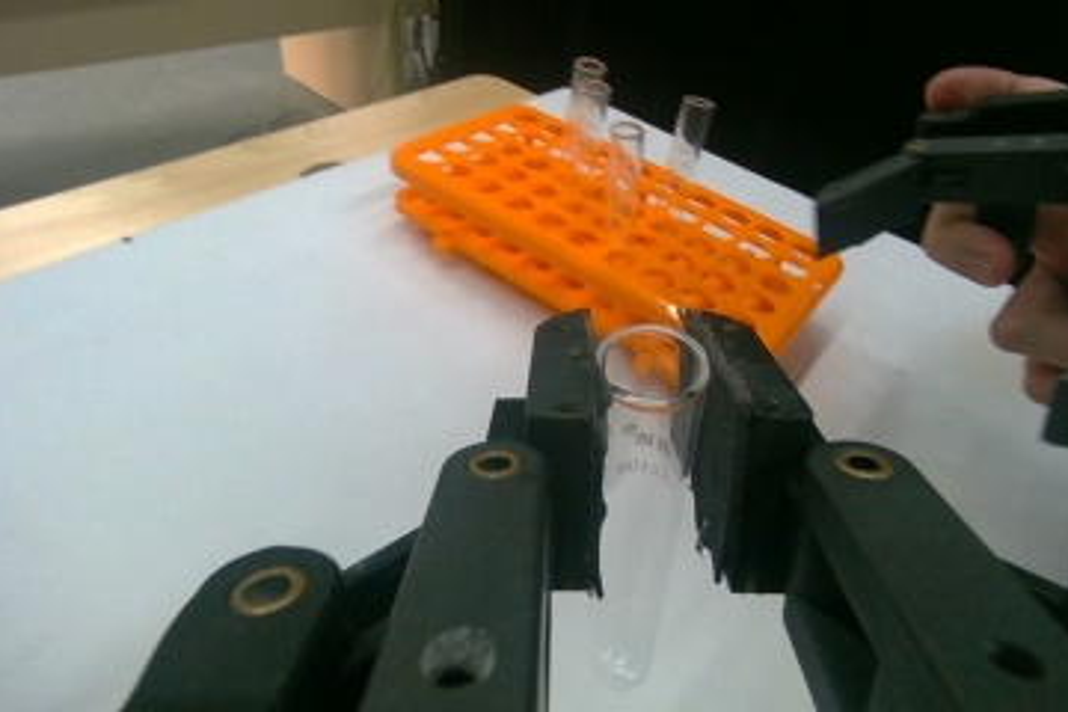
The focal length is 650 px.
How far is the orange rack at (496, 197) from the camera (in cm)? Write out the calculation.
Real span ~ 24.2 cm
Opposite edges: (406, 145), (795, 327)
Span in pixels = sqrt((795 - 406)**2 + (327 - 145)**2) = 429 px
Depth = focal length * real span / span in pixels = 650 * 24.2 / 429 = 36.7 cm
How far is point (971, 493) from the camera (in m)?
0.31
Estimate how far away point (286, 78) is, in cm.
209.7
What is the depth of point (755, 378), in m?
0.09
